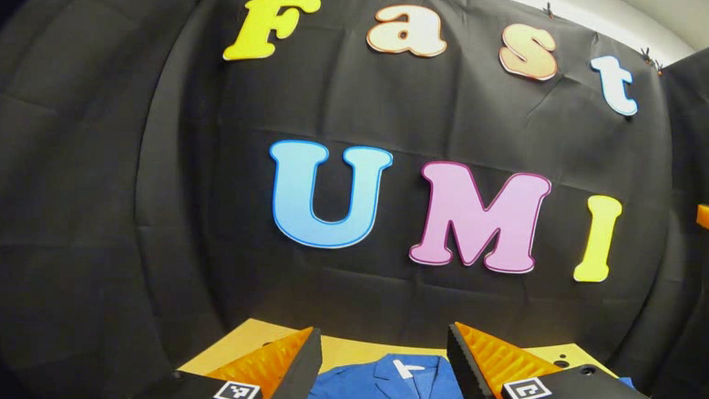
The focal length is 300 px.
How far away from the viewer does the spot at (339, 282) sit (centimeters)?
79.5 centimeters.
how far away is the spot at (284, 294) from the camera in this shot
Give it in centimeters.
82.3 centimeters.
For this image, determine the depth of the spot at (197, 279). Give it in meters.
0.887 meters.
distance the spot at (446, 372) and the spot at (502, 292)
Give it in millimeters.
313 millimeters.
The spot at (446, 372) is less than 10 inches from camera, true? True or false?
False.
